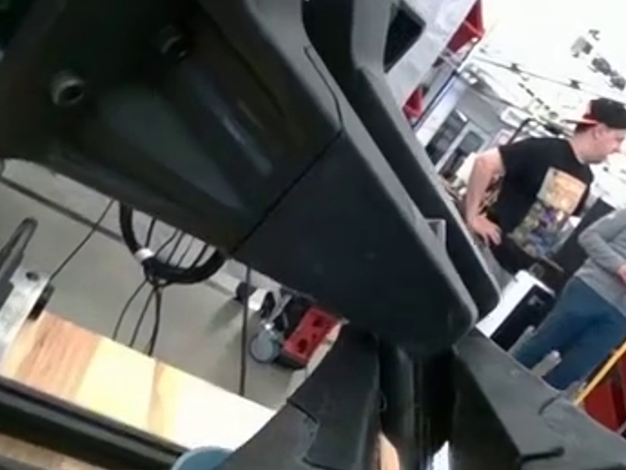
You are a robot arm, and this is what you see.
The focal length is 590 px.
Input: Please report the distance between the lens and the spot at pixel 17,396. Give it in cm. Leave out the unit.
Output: 32.3
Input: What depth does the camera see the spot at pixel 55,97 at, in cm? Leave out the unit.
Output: 9.1
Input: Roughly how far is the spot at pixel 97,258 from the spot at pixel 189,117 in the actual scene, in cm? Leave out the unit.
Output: 231.1
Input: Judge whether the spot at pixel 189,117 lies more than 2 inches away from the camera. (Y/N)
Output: Y
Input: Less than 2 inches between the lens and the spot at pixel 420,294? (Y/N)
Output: N
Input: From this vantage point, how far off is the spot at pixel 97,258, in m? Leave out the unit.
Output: 2.265
